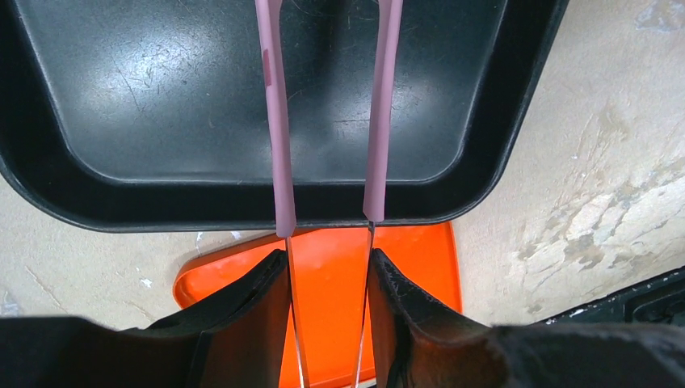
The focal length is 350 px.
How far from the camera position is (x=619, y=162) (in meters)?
0.234

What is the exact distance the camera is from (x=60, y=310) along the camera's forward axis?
22.9cm

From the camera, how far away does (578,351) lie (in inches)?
1.24

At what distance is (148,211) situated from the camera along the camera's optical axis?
17.9 centimetres

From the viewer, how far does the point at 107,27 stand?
14.6cm

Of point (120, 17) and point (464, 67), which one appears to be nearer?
point (120, 17)

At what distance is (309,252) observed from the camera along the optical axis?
9.00 inches

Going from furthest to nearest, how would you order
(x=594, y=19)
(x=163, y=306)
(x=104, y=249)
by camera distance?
(x=163, y=306), (x=104, y=249), (x=594, y=19)

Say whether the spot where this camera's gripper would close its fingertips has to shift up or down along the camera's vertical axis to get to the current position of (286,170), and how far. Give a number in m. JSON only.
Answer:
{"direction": "up", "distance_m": 0.034}

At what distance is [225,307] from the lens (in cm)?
8.2

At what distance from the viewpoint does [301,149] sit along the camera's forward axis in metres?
0.191

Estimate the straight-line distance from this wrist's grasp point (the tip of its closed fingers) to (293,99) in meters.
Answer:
0.082

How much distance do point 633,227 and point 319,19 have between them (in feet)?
0.946

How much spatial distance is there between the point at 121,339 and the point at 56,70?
0.169 metres

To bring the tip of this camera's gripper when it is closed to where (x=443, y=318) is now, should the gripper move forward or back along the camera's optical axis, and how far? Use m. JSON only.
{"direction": "back", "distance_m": 0.071}

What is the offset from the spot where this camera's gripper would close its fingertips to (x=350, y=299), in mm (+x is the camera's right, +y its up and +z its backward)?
(10, -52, -115)

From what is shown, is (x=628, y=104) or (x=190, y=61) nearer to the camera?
(x=190, y=61)

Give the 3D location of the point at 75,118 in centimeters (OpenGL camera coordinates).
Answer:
(-13.0, 3.8, -16.4)

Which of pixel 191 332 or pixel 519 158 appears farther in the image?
pixel 519 158

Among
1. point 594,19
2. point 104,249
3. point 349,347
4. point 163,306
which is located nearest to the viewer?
point 594,19

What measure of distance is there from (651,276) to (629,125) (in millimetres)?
184

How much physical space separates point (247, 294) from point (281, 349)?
0.129 ft

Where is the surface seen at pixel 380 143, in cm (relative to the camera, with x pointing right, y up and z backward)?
(1.1, 1.9, -12.1)

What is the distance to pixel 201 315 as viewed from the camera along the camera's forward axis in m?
0.077

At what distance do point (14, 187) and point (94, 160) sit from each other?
33mm

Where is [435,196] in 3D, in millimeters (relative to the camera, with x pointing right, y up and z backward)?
(53, 0, -211)

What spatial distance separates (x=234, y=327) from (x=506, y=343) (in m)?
0.055
